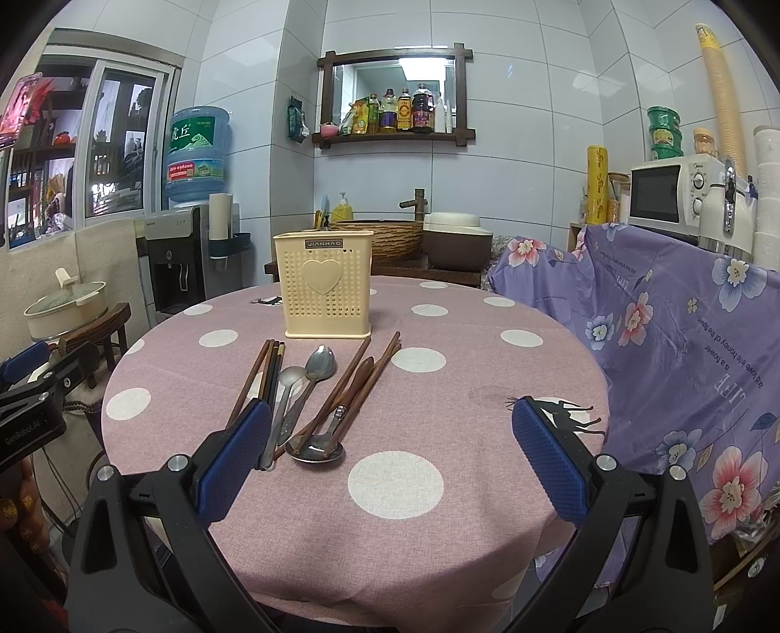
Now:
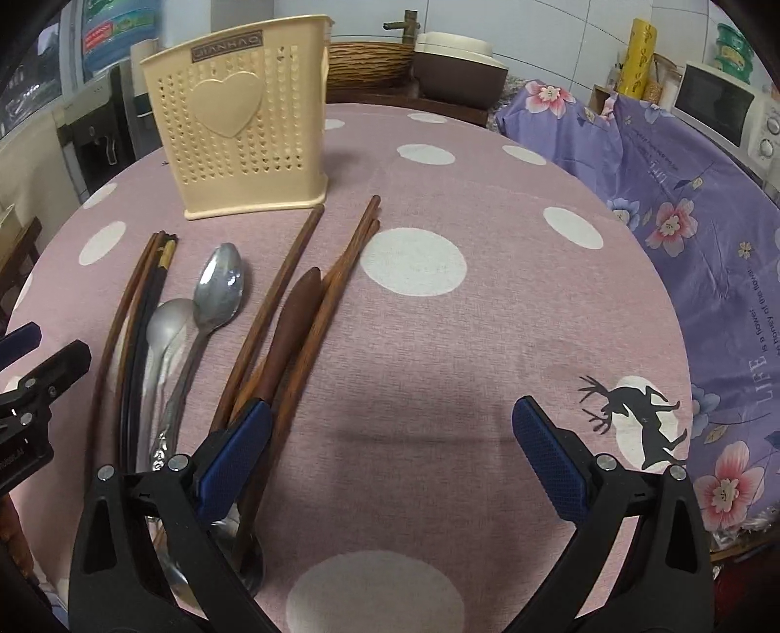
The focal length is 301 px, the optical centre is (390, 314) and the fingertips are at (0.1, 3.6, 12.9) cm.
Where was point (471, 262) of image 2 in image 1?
[448, 360]
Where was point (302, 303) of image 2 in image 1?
[365, 368]
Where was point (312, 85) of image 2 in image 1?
[366, 271]
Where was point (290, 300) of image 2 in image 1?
[359, 369]
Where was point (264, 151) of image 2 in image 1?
[340, 304]
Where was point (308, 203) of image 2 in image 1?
[362, 336]
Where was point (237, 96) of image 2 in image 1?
[328, 273]
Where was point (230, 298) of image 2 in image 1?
[328, 367]
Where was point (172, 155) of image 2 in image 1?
[286, 297]
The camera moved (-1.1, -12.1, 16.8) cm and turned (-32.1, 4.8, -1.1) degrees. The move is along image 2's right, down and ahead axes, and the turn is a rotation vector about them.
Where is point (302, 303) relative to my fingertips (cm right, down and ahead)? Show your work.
Match in image 1: (365, 368)
Lens distortion: small
With the camera's turn undone = (365, 368) rotated by (32.1, -4.8, 1.1) degrees = (337, 192)
Disparity in y = 192 - 303 = -111 px
Pixels from centre = 192 - 314 = -122 px
Depth = (focal length * move down - pixels from centre * move ahead) / disparity = (301 * (-12.1) - (-122) * 16.8) / (-111) = (-3642.1 - (-2049.6)) / (-111) = -1592.5 / (-111) = 14.3 cm
Right of the camera ~ -4.4 cm
Down from the camera ~ -0.5 cm
From the fingertips = (right, down, depth) - fingertips = (-4.4, -0.5, 14.3) - (0.1, 3.6, 12.9) = (-4.5, -4.1, 1.4) cm
Would the fingertips close on that exact spot? no
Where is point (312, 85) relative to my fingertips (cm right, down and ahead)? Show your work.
Match in image 1: (366, 271)
Lens distortion: too large to triangulate
Depth by eye ~ 15.2 cm
Right of the camera ~ -5.2 cm
Down from the camera ~ -15.2 cm
From the fingertips = (right, down, depth) - fingertips = (-5.2, -15.2, 15.2) - (0.1, 3.6, 12.9) = (-5.3, -18.8, 2.3) cm
Would the fingertips close on that exact spot? no
